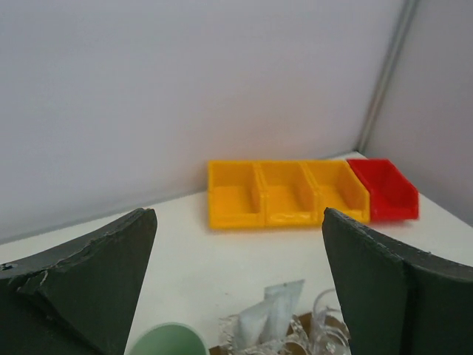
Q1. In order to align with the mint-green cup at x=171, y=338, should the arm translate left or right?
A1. Going by the photo, left.

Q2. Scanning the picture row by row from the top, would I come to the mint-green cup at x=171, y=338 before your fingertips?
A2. No.

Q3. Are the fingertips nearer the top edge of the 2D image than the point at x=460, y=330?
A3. Yes.

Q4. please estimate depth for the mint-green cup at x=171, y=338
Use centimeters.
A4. About 33.0 centimeters from the camera.

